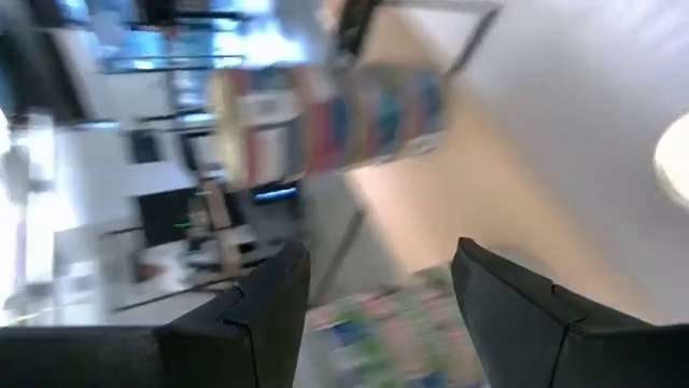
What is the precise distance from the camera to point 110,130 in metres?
3.71

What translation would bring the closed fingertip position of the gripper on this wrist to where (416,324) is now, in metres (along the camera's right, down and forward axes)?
(0.027, 0.049, 0.078)

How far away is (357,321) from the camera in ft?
0.60

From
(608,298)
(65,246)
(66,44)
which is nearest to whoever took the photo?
(608,298)

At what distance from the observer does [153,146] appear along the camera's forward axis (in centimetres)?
345.4

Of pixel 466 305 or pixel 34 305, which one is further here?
pixel 34 305

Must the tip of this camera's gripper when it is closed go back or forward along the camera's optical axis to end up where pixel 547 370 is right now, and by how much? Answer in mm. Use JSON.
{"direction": "back", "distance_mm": 47}

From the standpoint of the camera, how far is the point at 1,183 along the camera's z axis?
3144 mm

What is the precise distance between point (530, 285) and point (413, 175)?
265mm

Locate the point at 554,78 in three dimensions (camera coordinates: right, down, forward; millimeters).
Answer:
(205, -119, 342)

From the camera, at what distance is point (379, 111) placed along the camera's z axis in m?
0.25

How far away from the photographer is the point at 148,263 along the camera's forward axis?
3268mm

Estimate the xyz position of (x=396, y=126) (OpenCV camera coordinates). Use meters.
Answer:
(0.036, -0.052, 0.257)

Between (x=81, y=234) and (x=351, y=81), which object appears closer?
(x=351, y=81)

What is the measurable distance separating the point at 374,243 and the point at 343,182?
51.5 cm

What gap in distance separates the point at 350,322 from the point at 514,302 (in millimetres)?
123

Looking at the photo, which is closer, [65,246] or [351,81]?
[351,81]

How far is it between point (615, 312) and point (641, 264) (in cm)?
33.0

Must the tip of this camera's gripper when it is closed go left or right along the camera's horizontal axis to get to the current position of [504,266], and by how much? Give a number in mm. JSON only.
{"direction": "right", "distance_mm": 27}

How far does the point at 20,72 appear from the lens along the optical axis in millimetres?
3442

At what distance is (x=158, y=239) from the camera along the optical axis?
328.5cm

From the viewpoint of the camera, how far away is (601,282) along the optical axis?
0.654 feet

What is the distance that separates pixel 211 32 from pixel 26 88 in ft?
6.39

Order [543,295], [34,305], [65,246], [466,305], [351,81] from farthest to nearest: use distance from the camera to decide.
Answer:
[65,246], [34,305], [351,81], [466,305], [543,295]

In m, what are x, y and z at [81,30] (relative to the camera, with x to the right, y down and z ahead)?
(-2.779, -1.742, 3.592)

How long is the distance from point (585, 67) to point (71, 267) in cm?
393.1

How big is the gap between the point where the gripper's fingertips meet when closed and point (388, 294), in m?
0.10
